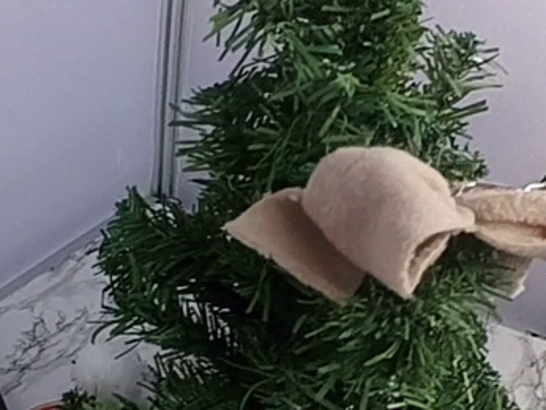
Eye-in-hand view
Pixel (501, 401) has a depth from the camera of 18.7cm.
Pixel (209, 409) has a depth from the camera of 21.9cm.
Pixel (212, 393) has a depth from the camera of 22.4cm.
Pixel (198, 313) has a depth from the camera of 22.8cm.
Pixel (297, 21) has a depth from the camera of 16.3cm.
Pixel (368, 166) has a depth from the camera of 13.5cm.
